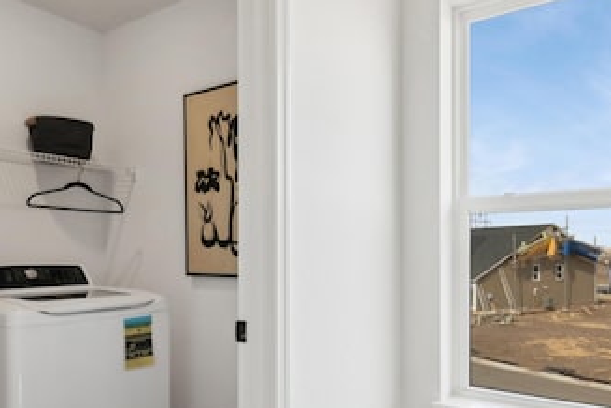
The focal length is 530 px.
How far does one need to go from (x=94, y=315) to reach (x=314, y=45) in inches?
50.9

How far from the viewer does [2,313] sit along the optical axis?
5.98ft

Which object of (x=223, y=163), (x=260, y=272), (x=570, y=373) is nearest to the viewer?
(x=260, y=272)

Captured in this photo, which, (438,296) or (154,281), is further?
(154,281)

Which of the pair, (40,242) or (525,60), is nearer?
(525,60)

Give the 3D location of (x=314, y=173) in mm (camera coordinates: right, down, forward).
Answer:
(30, -84, 1563)

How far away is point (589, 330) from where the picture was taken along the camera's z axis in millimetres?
1741

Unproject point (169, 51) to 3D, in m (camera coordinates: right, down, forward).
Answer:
(-0.72, -0.79, 2.93)

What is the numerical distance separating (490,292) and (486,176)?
438mm

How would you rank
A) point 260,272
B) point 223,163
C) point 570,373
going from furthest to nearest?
point 223,163 > point 570,373 > point 260,272

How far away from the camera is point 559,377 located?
177cm

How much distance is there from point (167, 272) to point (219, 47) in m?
1.19

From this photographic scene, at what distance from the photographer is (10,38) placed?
9.20 feet

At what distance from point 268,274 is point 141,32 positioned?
2.16 meters

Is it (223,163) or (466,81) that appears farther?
(223,163)

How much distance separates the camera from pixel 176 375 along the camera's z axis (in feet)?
9.00

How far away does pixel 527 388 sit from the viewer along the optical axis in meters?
1.81

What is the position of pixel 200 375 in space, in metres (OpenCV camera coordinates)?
(-0.54, 0.88, 2.64)

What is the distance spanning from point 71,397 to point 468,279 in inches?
60.9

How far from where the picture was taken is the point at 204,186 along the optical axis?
8.87 ft

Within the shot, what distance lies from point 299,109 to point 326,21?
12.7 inches

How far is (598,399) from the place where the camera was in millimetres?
1682

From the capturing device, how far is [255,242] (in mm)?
1420
